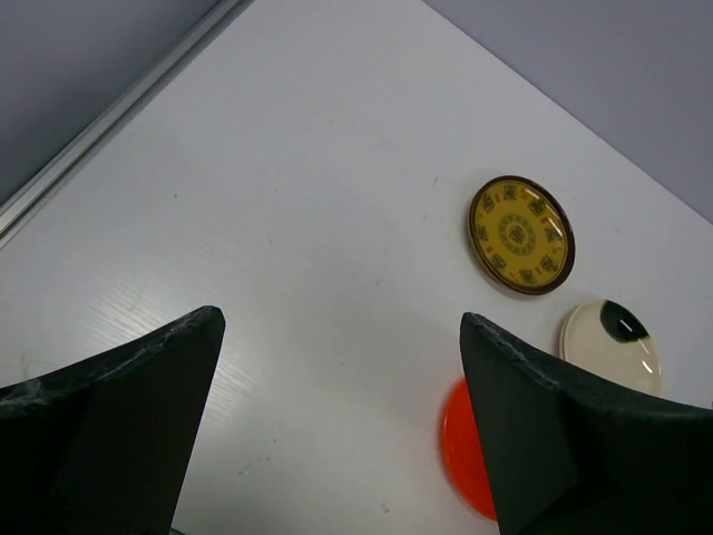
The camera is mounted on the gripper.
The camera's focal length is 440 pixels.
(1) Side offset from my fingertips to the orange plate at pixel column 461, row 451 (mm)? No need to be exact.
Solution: 108 mm right
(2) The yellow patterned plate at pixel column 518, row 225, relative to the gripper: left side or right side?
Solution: right
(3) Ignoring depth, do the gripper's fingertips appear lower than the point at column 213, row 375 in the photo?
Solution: no
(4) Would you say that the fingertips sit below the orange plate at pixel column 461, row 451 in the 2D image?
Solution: no
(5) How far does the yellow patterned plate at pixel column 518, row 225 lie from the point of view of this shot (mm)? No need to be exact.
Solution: 539 mm
